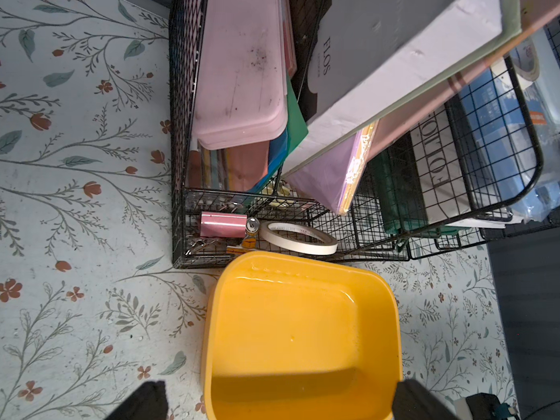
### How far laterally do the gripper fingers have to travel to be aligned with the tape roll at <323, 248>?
5.0cm to the right.

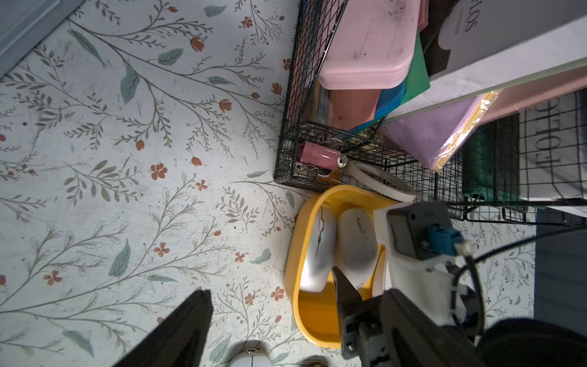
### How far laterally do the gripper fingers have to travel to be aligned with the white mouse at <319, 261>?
3.2cm to the right.

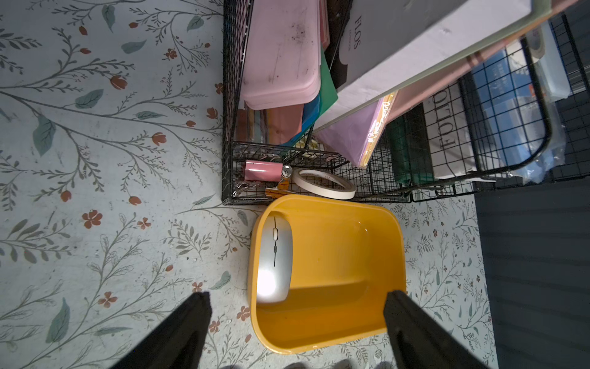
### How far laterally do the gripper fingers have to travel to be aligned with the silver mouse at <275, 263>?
2.4cm to the left.

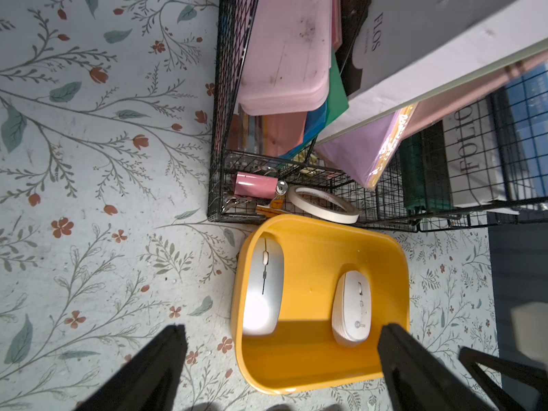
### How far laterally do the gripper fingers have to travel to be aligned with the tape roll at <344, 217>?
7.5cm to the right.

